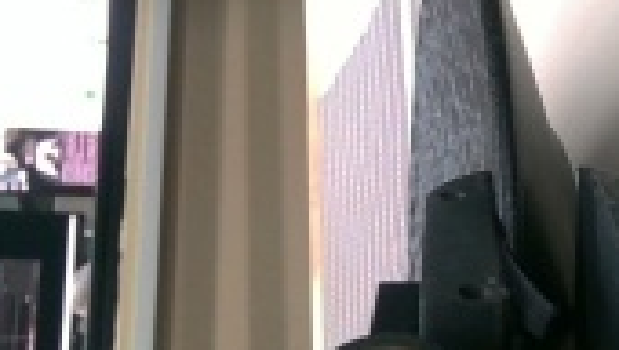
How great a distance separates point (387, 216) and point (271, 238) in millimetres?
1318

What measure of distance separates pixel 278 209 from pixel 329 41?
1.210m

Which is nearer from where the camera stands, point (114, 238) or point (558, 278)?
point (558, 278)

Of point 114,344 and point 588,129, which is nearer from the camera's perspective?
point 588,129

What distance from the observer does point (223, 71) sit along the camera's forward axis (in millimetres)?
1803

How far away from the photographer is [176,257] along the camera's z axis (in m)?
1.677

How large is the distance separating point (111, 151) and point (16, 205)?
0.579 m

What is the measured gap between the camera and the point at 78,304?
6.959 ft

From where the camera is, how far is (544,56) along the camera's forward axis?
266 mm

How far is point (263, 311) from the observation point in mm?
1680

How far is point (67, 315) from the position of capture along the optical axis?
2.108 metres

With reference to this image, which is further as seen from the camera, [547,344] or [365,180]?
[365,180]

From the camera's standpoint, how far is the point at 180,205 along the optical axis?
5.592 feet

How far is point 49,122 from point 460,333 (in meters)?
2.138

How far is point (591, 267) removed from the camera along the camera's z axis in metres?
0.100

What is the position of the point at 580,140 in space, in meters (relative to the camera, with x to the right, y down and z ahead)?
(0.085, -0.011, 0.239)

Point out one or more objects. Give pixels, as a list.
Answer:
- plate (456, 67)

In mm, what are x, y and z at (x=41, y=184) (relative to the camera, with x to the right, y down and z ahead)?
(-639, 28, 2088)
